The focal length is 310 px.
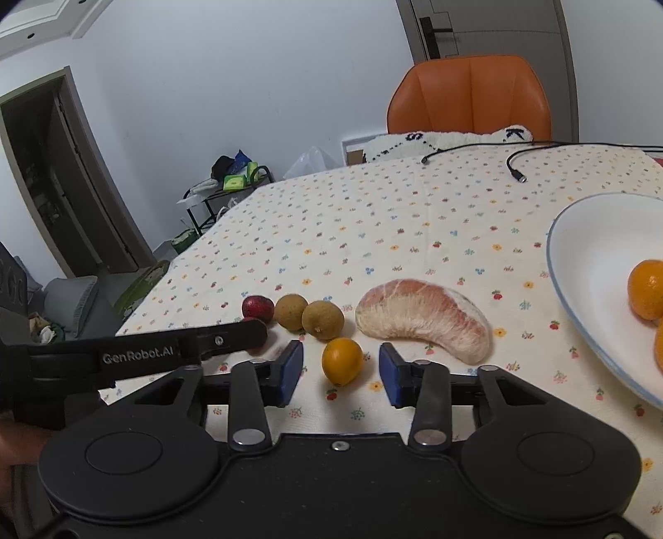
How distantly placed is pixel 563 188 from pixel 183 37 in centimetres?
213.3

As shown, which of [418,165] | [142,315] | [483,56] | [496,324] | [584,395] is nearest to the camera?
[584,395]

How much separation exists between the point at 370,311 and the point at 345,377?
0.160 feet

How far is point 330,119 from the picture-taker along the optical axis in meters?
1.553

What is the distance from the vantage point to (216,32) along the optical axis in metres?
1.293

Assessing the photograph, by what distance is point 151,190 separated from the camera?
7.039 feet

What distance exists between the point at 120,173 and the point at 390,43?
225.9 centimetres

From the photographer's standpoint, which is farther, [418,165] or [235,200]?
[235,200]

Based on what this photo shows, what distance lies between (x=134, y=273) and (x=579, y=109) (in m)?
3.495

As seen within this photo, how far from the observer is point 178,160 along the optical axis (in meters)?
1.916

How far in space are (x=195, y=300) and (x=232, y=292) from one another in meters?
0.046

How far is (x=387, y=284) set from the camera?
0.649 ft

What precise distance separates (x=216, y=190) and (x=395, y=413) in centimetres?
193.4

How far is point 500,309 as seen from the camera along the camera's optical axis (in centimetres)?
17.7

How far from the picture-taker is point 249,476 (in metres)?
0.045

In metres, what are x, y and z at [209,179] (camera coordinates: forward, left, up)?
(1.782, 0.831, 0.606)

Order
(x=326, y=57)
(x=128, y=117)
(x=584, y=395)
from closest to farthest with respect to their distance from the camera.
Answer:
(x=584, y=395) < (x=326, y=57) < (x=128, y=117)

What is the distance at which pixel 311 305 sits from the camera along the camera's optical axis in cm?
19.9

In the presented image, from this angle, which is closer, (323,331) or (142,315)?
(323,331)

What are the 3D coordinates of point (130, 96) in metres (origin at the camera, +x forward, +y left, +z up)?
(1.630, 1.569, 1.328)

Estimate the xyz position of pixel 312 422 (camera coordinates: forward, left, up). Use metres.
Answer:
(0.154, 0.016, -0.080)

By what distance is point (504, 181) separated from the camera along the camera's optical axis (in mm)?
313

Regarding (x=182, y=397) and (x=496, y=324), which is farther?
(x=496, y=324)
